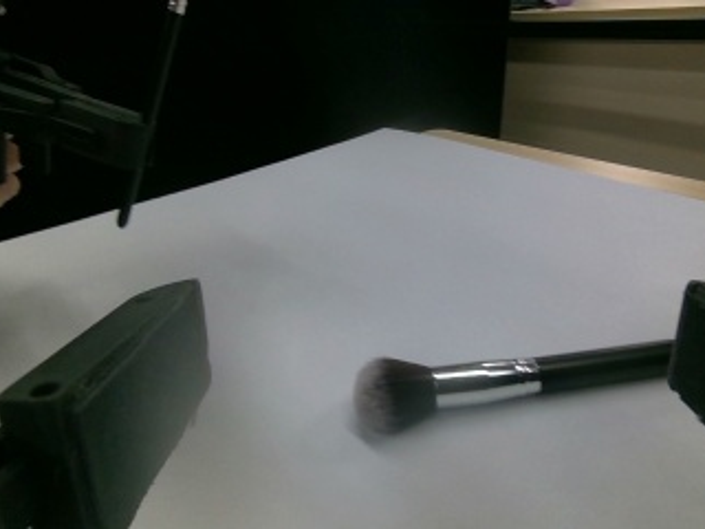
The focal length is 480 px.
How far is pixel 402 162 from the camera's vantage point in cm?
55.4

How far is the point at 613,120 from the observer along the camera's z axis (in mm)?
1452

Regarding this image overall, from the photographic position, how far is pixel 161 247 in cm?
43.1

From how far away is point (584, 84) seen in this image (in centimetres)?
148.2

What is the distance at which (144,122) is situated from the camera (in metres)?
0.235

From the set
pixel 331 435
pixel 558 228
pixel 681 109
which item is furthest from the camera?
pixel 681 109

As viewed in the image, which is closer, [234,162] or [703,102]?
[234,162]

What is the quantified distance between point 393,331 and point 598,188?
0.268m

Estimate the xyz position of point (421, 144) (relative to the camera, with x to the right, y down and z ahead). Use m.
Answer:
(0.090, -0.154, 0.608)

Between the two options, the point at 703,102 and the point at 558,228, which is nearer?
the point at 558,228

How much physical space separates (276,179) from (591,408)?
1.406ft

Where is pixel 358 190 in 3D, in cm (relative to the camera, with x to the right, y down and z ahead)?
(0.7, -7.6, 49.2)

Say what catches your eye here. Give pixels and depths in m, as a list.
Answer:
- brush (499,382): 0.219 m

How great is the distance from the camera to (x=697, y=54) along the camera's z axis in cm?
120.3

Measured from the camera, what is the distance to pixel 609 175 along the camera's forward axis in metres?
0.494

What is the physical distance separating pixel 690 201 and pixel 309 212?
1.097 ft

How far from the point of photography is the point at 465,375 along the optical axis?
0.220 m

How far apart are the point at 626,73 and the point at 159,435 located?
1.661 meters
